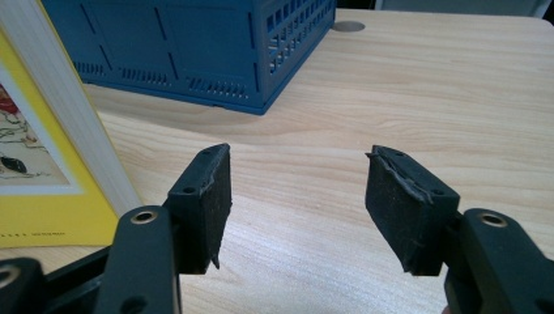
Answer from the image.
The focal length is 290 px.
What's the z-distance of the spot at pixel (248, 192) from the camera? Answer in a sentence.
The spot at pixel (248, 192) has a depth from the camera of 18.2 centimetres.
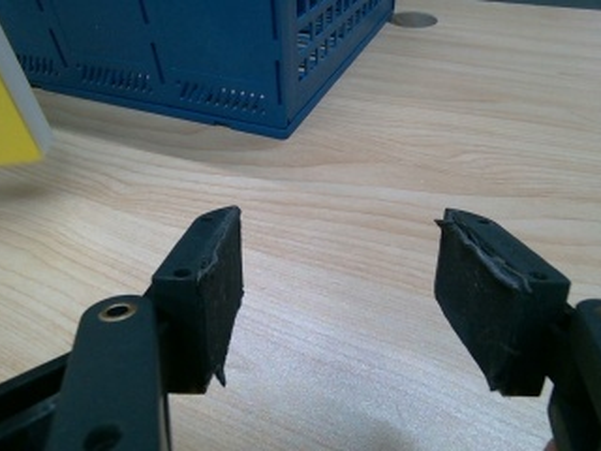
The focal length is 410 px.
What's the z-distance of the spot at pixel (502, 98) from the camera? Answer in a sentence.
The spot at pixel (502, 98) has a depth from the camera of 27.4 centimetres.
